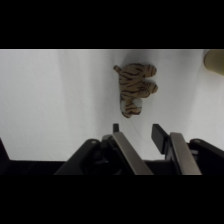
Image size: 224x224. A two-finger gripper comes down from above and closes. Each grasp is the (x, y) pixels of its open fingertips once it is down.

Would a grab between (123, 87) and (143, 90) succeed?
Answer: No

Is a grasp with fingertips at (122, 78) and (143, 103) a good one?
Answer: No

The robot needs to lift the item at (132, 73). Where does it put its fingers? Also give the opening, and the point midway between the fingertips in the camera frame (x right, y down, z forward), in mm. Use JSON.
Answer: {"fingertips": [[116, 93], [152, 90]], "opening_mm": 90, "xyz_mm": [54, -54, 304]}

